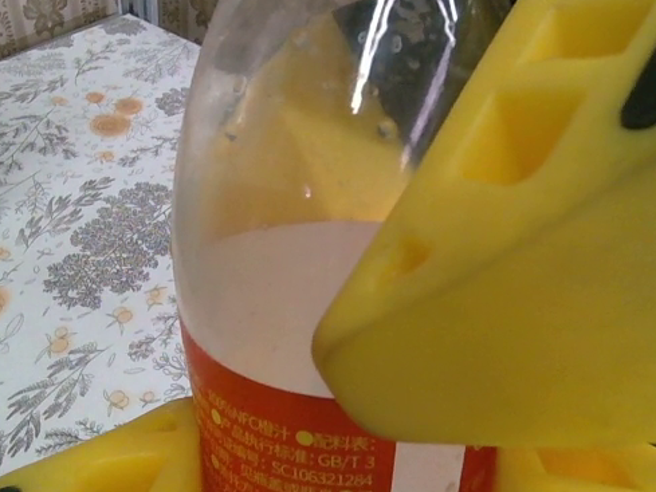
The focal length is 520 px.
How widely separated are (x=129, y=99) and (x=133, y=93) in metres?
0.015

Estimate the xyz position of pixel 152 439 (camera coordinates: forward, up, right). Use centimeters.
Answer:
(7.7, -2.8, -2.6)

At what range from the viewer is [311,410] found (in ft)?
0.195

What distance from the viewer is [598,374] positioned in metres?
0.045

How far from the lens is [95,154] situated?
1.695 feet

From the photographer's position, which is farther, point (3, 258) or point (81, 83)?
point (81, 83)

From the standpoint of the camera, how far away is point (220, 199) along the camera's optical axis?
0.200 feet

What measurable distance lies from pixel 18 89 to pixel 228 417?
0.625 m

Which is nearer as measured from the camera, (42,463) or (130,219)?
(42,463)

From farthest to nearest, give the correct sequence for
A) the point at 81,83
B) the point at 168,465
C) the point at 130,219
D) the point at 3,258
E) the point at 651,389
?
the point at 81,83 → the point at 130,219 → the point at 3,258 → the point at 168,465 → the point at 651,389

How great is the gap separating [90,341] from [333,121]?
0.376 metres

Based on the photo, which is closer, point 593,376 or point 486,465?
point 593,376

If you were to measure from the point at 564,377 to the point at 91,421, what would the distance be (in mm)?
357

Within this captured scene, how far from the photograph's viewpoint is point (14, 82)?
1.876 feet

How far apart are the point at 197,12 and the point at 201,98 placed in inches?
30.75

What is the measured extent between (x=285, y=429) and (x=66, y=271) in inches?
16.10

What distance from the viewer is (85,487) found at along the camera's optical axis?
0.235 feet

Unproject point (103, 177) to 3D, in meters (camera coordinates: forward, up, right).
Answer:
(0.497, 0.065, -0.213)

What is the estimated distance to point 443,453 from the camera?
64mm

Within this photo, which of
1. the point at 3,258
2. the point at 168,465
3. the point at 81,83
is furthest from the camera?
the point at 81,83

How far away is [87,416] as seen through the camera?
1.125 feet

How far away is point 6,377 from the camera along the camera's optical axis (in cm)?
35.0

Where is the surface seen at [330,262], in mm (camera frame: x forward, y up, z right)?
(55, -2, 0)
